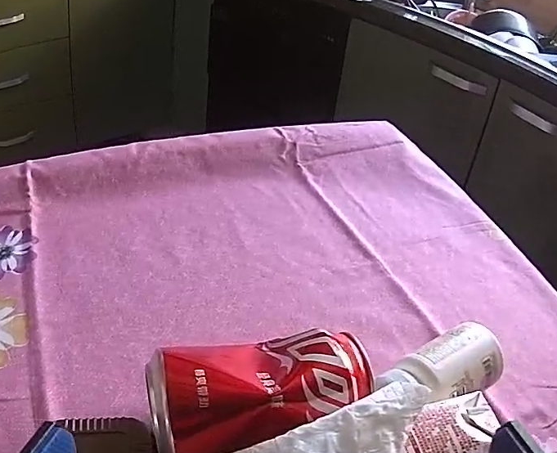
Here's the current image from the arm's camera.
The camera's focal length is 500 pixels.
Depth-wise, of the bench at (204, 244) and the spot at pixel (441, 47), the nearer is the bench at (204, 244).
The depth gap between the spot at pixel (32, 290) and the farther spot at pixel (412, 8) is 27.8in.
The depth at the spot at pixel (446, 181) is 21.1in.
The depth of the spot at pixel (471, 15) is 44.5in.
The straight-line distance between the bench at (204, 244) and the spot at pixel (471, 15) is 41.8in.
Of the spot at pixel (523, 316) and the spot at pixel (96, 37), the one in front from the camera's view is the spot at pixel (523, 316).
